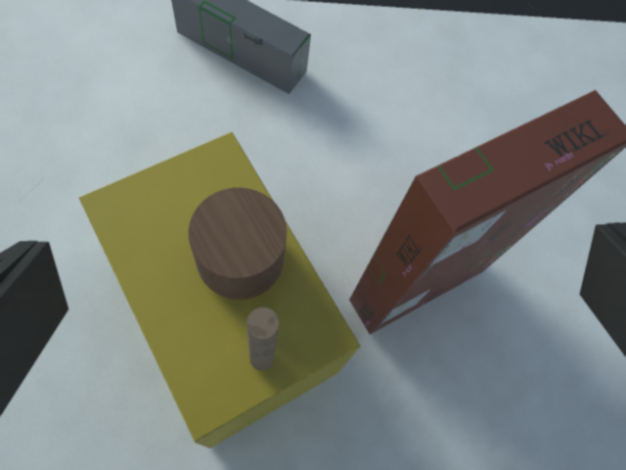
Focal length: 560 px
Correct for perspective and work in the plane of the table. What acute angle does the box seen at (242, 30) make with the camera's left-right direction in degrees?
31°
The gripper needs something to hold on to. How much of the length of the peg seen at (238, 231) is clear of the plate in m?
0.022 m
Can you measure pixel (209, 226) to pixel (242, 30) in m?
0.126 m
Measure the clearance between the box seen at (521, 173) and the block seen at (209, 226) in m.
0.019 m
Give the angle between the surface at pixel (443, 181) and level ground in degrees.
0°
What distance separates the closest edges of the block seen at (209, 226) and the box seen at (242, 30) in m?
0.060 m
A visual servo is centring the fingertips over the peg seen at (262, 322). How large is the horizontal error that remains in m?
0.013 m
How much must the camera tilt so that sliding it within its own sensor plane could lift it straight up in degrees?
67°
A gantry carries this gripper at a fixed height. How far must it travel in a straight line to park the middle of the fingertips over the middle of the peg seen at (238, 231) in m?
0.032 m
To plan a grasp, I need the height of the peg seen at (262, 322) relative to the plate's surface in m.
0.045 m
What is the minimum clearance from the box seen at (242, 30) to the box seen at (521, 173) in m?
0.101 m
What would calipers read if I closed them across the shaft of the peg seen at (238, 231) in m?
0.028 m
